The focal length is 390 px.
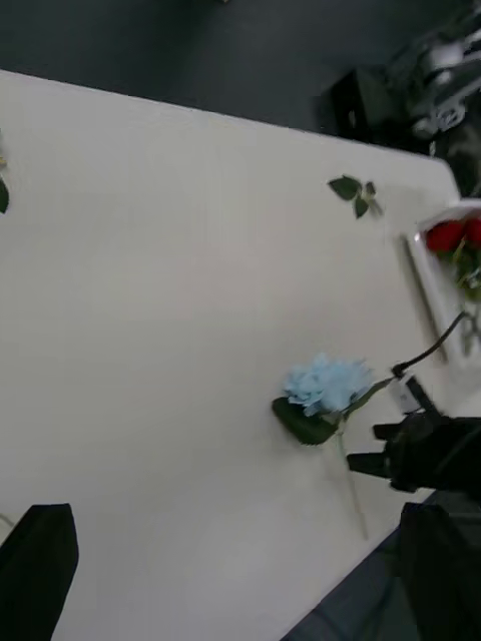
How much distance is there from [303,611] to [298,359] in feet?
1.096

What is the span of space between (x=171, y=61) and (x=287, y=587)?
1883mm

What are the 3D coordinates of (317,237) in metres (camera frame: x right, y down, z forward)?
(0.141, -0.148, 0.702)

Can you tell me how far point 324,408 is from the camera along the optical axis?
540 millimetres

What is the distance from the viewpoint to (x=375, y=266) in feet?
2.605

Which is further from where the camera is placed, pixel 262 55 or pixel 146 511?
pixel 262 55

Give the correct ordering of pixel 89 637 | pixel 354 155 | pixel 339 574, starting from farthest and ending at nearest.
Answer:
pixel 354 155 > pixel 339 574 > pixel 89 637

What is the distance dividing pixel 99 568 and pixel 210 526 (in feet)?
0.424

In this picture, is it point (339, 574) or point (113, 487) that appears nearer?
point (113, 487)

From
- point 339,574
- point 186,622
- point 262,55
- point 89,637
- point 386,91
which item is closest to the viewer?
point 89,637

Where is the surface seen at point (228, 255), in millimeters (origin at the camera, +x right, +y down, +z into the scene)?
(-13, -94, 570)

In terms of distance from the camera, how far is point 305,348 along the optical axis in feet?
2.028

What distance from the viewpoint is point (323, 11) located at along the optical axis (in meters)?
2.538

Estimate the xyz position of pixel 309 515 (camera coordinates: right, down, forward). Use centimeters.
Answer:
(9.9, 27.2, 54.6)

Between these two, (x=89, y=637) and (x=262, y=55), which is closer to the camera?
(x=89, y=637)

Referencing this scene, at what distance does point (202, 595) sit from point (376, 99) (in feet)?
8.468

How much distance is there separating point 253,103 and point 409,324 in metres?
1.544

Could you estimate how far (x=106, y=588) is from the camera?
0.378 meters

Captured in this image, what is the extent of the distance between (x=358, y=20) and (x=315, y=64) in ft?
2.962

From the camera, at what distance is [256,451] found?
1.701ft

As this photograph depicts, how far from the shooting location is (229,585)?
45.2 cm

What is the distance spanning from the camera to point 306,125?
83.55 inches

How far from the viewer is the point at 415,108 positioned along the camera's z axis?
83.92 inches
